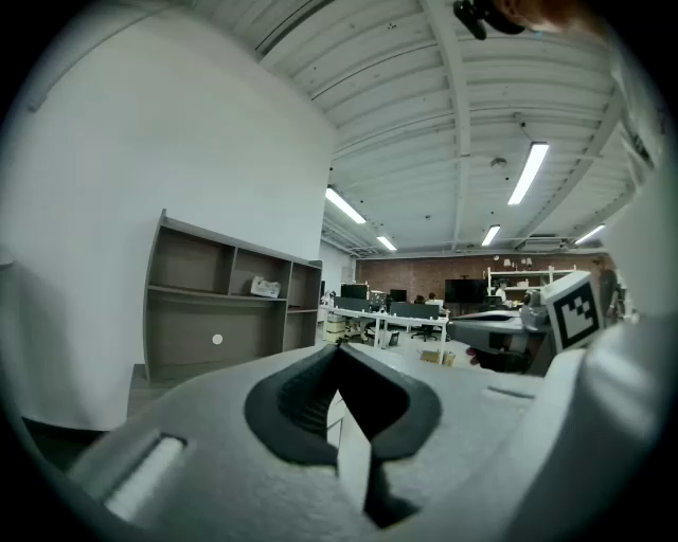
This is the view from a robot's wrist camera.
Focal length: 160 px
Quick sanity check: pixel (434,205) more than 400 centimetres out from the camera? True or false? false
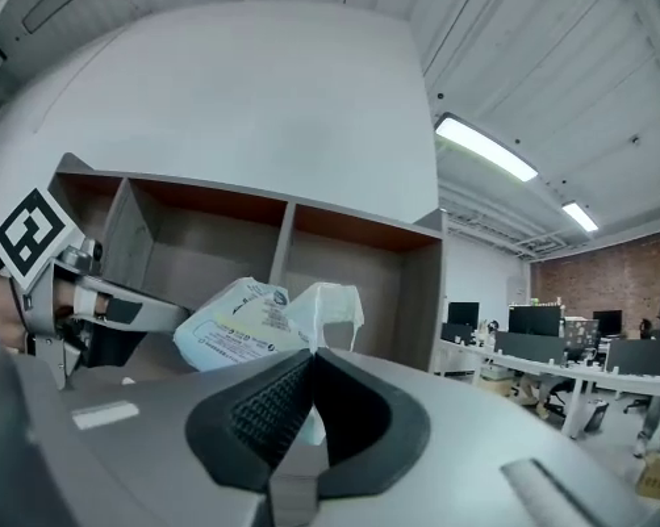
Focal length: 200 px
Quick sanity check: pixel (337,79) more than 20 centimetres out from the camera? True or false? true
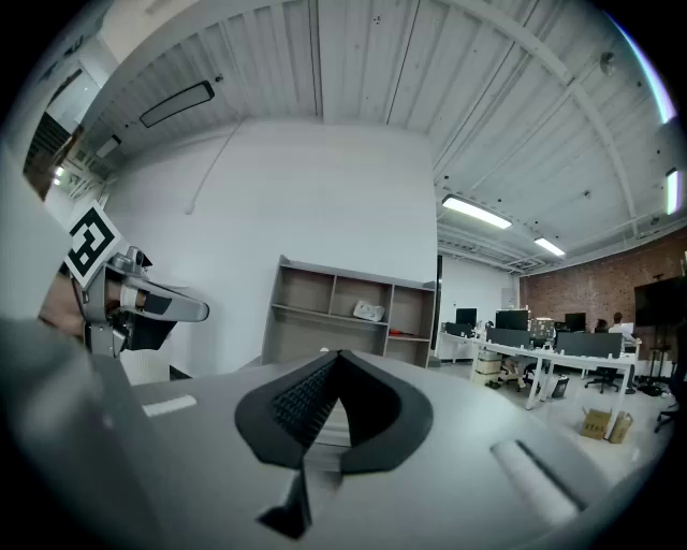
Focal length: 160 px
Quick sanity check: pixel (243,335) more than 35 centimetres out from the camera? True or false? true
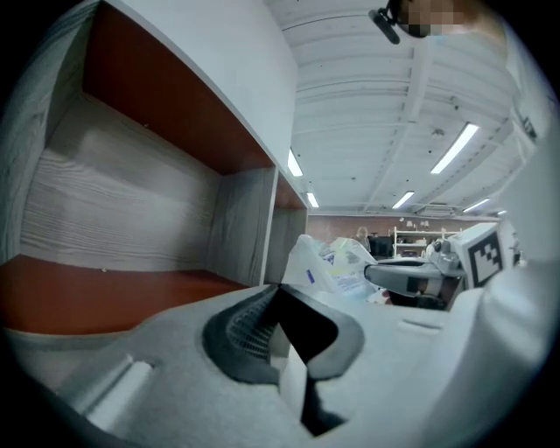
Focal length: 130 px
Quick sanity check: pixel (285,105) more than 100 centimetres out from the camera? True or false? false
